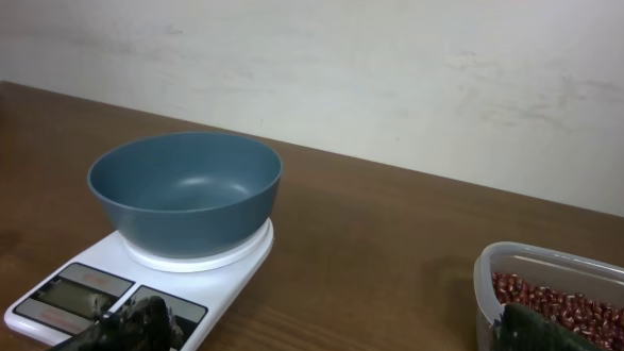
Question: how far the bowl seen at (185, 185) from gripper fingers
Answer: 13.7 inches

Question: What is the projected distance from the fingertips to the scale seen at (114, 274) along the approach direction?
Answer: 6.7 inches

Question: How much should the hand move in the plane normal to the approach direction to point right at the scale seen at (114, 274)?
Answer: Left: 7.8 inches, then down: 4.8 inches

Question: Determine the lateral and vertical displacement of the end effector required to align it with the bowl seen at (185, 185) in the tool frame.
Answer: Left: 6.9 inches, then down: 3.4 inches

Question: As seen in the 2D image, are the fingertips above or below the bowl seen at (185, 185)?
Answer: Below

